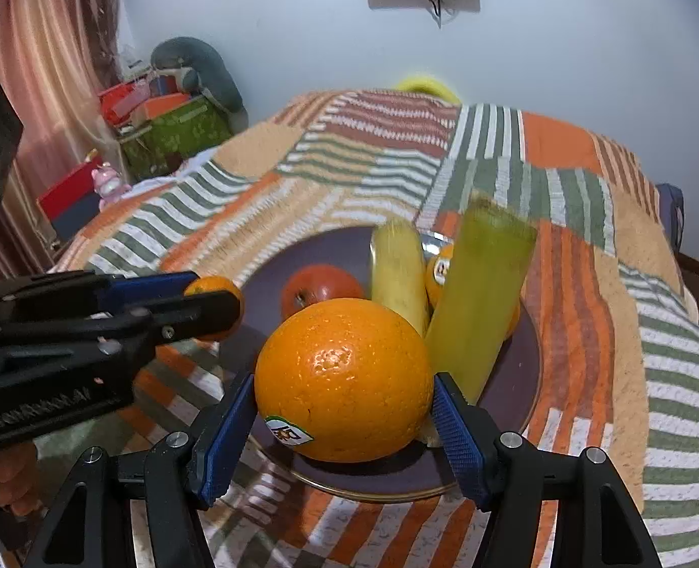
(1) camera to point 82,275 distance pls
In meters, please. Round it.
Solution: 0.12 m
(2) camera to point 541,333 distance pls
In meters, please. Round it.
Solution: 0.18 m
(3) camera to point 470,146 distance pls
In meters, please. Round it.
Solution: 0.37 m
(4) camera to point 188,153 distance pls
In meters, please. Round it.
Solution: 1.24 m
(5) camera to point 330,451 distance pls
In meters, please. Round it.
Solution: 0.10 m
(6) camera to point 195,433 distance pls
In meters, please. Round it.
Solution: 0.07 m
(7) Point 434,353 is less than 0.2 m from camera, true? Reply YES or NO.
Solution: YES
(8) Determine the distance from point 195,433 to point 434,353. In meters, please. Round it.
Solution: 0.10 m
